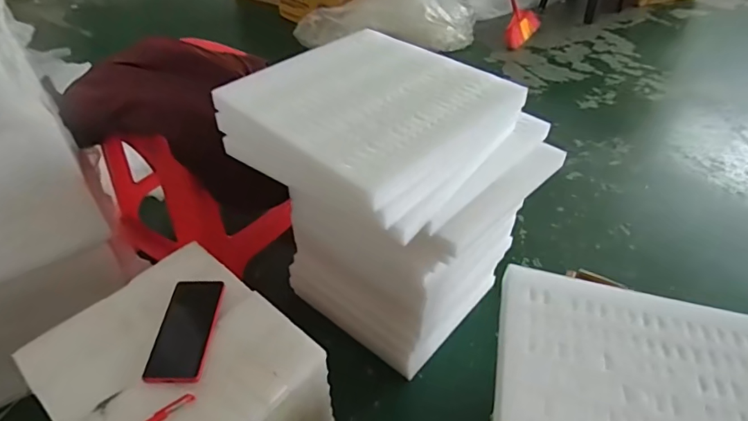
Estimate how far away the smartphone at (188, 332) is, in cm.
70.7
